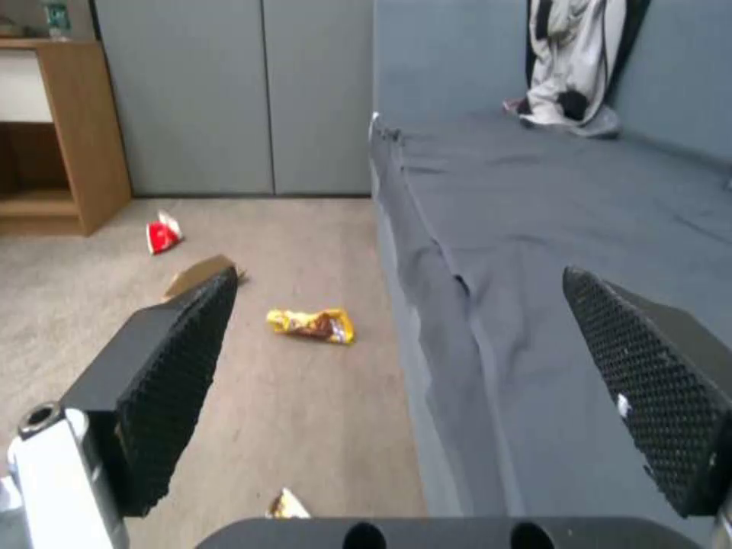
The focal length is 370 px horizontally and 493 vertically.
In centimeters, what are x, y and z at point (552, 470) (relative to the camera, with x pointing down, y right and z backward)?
(8.8, 11.4, -22.3)

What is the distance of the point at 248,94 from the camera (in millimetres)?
1413

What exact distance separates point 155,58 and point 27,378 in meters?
0.96

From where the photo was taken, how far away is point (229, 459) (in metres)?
0.59

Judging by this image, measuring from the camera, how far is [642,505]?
20.7cm

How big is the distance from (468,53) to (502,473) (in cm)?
121.0

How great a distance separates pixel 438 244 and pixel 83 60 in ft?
4.42

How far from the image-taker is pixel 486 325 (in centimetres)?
32.2

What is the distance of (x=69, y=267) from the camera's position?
1076mm

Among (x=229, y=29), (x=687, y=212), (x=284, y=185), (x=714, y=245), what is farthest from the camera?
(x=284, y=185)

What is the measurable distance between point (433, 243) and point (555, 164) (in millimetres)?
422

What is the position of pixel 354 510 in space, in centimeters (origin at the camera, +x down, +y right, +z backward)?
(25.9, -1.4, -54.4)

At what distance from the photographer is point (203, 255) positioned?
115.9cm

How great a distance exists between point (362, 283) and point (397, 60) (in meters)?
0.60

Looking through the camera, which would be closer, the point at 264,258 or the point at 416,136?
the point at 416,136

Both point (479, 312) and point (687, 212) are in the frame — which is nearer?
point (479, 312)

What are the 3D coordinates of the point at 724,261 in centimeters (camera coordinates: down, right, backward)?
(-1.2, 41.8, -42.3)

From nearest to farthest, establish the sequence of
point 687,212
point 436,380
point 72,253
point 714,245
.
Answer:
point 436,380 < point 714,245 < point 687,212 < point 72,253

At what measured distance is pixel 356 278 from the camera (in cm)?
106.6

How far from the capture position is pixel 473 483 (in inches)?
10.05

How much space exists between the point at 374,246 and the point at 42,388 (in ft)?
2.83

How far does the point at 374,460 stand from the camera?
60.7cm
